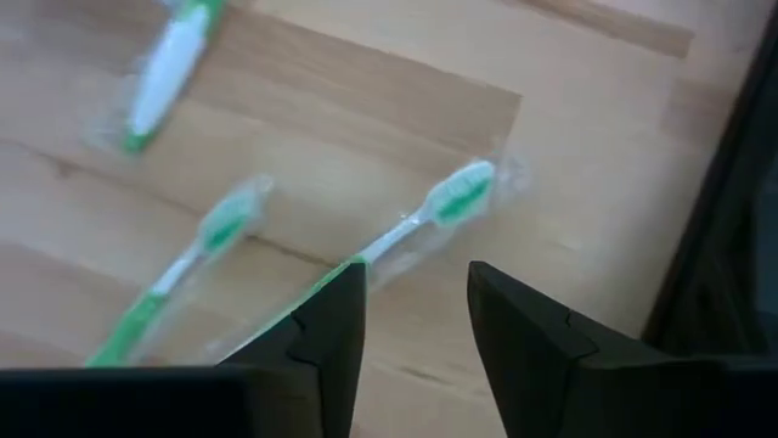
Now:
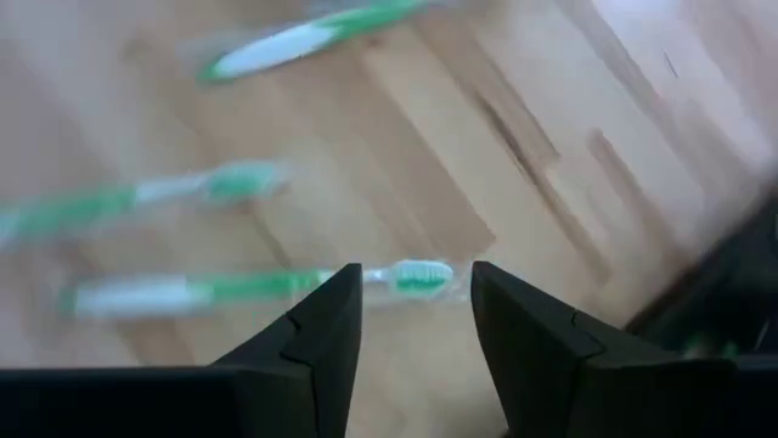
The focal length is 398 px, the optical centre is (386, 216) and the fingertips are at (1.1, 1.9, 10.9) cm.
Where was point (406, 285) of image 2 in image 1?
[452, 209]
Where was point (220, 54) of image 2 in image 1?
[124, 116]
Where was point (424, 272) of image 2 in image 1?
[461, 185]
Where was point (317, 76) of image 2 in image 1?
[228, 69]
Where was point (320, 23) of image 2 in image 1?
[185, 11]
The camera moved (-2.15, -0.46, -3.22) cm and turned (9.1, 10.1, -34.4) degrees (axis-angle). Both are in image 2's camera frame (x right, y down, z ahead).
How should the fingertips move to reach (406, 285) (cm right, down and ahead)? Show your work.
In image 1: (452, 209)
Lens distortion: small
Corrected for the turn = (452, 209) rotated by (-9.1, -10.1, 34.4) degrees = (360, 287)
Parallax in x = 360 − 406 = -46 px
Pixels from centre = 360 − 386 = -26 px
Depth = (focal length × move right − pixels from centre × move ahead) / parallax = (398 × (-2.15) − (-26) × (-3.22)) / (-46) = (-855.7 − 83.72) / (-46) = -939.42 / (-46) = 20.4 cm
Right of the camera = (x − centre x) × depth / focal length = (406 − 386) × 20.4 / 398 = 1.0 cm
Down from the camera = (y − centre y) × depth / focal length = (285 − 216) × 20.4 / 398 = 3.5 cm
Offset = (right, down, depth) − fingertips = (1.0, 3.5, 20.4) − (1.1, 1.9, 10.9) = (-0.1, 1.6, 9.5) cm
Between the fingers? no
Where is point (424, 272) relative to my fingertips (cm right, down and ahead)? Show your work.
In image 1: (461, 185)
Lens distortion: small
Corrected for the turn = (461, 185) rotated by (-9.1, -10.1, 34.4) degrees = (380, 272)
Parallax in x = 380 − 424 = -44 px
Pixels from centre = 380 − 386 = -6 px
Depth = (focal length × move right − pixels from centre × move ahead) / parallax = (398 × (-2.15) − (-6) × (-3.22)) / (-44) = (-855.7 − 19.32) / (-44) = -875.02 / (-44) = 19.9 cm
Right of the camera = (x − centre x) × depth / focal length = (424 − 386) × 19.9 / 398 = 1.9 cm
Down from the camera = (y − centre y) × depth / focal length = (272 − 216) × 19.9 / 398 = 2.8 cm
Offset = (right, down, depth) − fingertips = (1.9, 2.8, 19.9) − (1.1, 1.9, 10.9) = (0.8, 0.9, 9.0) cm
Between the fingers? no
